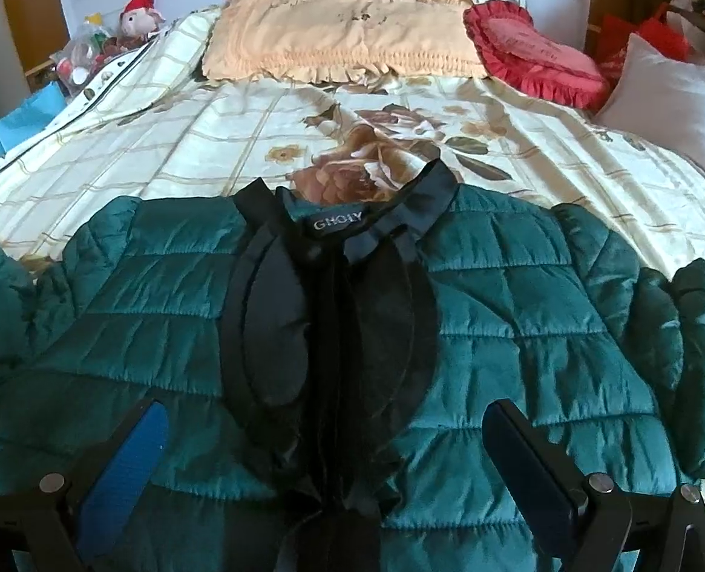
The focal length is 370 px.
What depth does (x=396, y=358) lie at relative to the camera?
0.19m

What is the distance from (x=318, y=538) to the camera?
0.410 feet

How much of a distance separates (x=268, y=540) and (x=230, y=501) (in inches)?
0.98

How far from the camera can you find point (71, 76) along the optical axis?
2.411ft

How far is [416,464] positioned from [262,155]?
1.154 feet

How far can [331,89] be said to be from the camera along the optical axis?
27.79 inches

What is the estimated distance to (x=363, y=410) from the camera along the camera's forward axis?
0.546 ft

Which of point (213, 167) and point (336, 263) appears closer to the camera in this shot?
point (336, 263)

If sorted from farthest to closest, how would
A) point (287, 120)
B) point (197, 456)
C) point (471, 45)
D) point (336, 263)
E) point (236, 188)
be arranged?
point (471, 45), point (287, 120), point (236, 188), point (336, 263), point (197, 456)

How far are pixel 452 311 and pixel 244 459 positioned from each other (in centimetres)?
13.8

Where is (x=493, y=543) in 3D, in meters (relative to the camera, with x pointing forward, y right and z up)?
(0.125, 0.064, -0.109)

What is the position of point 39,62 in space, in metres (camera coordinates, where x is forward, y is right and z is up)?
(0.895, -1.233, 0.934)

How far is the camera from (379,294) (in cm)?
21.0

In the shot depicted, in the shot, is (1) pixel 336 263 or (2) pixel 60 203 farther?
(2) pixel 60 203

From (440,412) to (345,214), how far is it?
0.15 metres

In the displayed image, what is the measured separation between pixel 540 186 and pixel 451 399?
0.28 meters

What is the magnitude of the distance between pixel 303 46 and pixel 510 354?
2.648 ft

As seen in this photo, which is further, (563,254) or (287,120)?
(287,120)

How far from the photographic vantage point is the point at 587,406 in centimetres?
16.5

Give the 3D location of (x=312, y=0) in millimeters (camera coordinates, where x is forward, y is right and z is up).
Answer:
(751, -84, 734)

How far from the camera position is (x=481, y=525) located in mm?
131

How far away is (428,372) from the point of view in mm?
186

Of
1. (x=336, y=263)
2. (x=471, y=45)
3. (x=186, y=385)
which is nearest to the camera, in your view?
(x=186, y=385)
